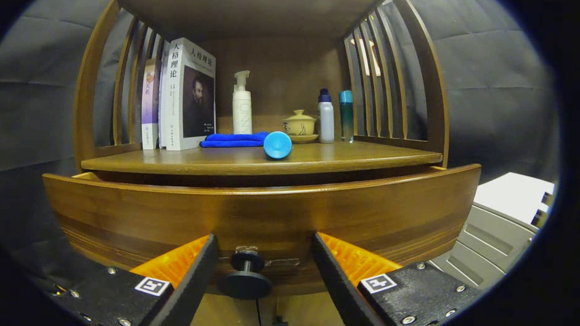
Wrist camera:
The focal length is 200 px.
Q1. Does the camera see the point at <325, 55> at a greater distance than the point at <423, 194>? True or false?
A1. true

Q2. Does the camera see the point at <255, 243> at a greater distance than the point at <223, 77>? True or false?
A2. false

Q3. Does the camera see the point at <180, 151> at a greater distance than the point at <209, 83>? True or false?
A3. false

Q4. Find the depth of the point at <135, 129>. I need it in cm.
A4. 32.6 centimetres

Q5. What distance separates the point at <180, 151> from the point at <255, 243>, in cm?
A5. 25.5 centimetres

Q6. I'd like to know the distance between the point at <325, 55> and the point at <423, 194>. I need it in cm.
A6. 54.6 centimetres

